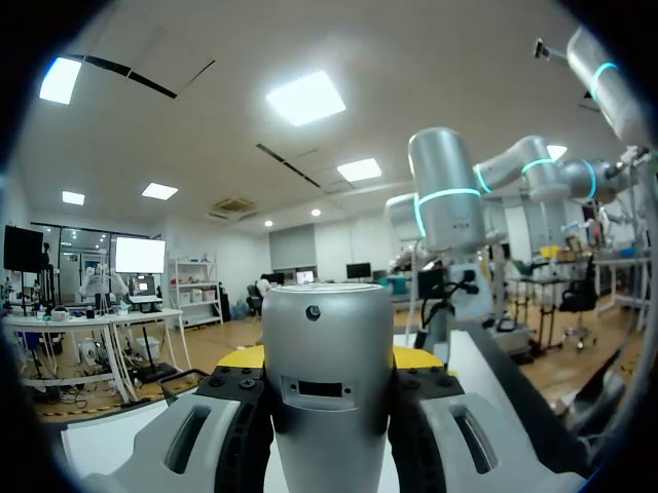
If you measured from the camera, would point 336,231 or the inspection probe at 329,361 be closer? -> The inspection probe at 329,361 is closer to the camera.
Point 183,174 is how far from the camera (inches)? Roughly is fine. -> Roughly 101 inches.
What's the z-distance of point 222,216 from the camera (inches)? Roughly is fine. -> Depth: 182 inches.
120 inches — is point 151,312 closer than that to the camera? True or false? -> True
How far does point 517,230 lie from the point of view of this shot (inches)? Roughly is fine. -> I'd say 152 inches.
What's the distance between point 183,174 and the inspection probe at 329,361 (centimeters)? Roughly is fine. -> Somewhere around 361 centimeters.
